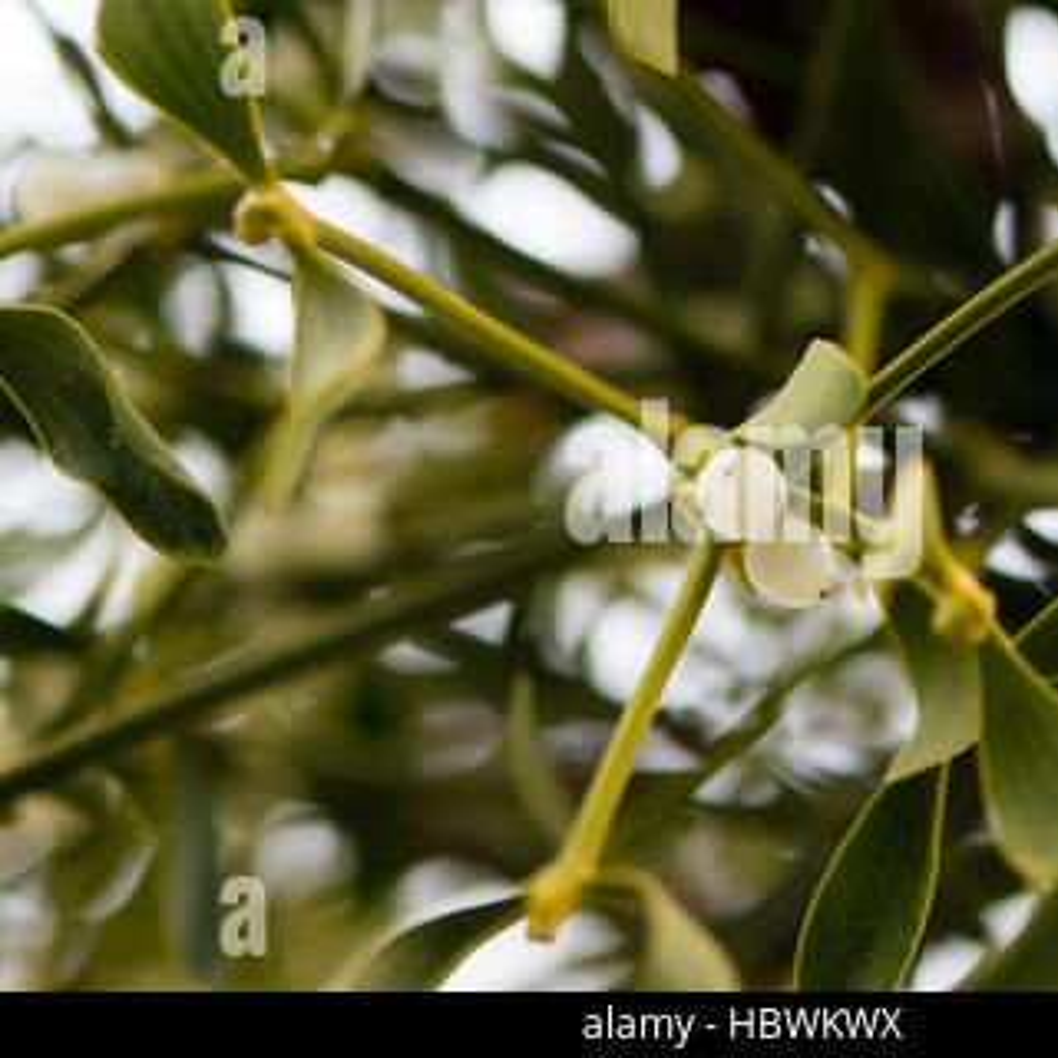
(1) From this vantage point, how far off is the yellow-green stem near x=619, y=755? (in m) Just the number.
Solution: 0.180
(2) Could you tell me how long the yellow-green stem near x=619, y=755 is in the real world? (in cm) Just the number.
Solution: 3.6
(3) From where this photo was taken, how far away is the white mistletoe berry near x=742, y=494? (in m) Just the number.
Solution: 0.185
